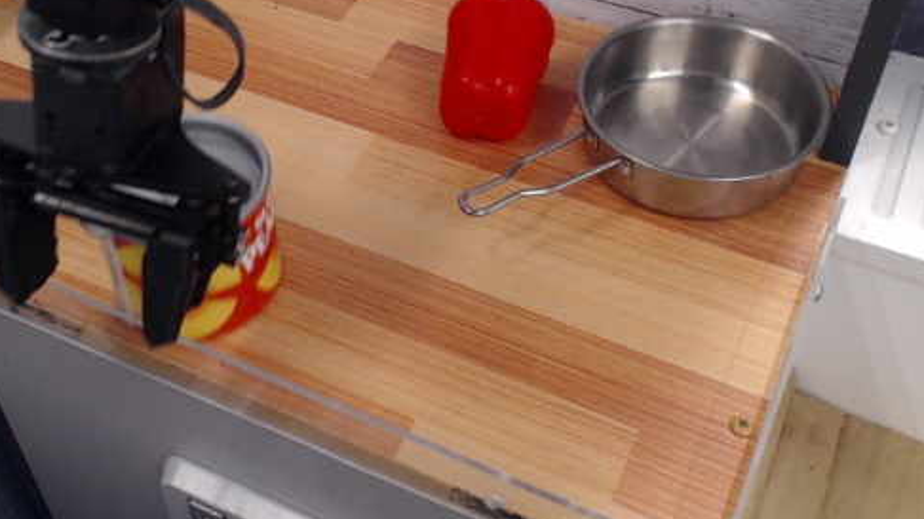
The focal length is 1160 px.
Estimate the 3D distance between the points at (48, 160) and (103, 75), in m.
0.04
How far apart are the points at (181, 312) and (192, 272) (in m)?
0.02
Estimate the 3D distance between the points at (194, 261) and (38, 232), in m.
0.07
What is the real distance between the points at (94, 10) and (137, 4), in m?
0.01
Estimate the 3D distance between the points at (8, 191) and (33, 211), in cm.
2.6
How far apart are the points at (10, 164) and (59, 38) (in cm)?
6.7
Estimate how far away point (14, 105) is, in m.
0.37
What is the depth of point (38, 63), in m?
0.33
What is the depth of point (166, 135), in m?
0.36
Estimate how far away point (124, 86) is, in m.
0.33
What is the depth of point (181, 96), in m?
0.37
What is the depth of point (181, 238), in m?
0.35
